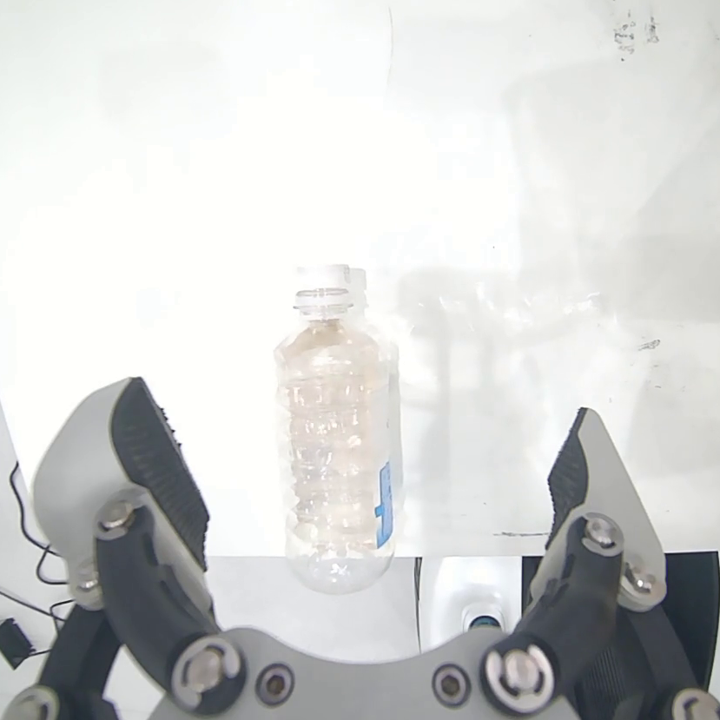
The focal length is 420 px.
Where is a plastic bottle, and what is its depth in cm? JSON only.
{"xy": [331, 367], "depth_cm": 20.4}
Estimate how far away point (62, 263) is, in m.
0.253
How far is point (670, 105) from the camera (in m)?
0.212
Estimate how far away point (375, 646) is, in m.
1.076
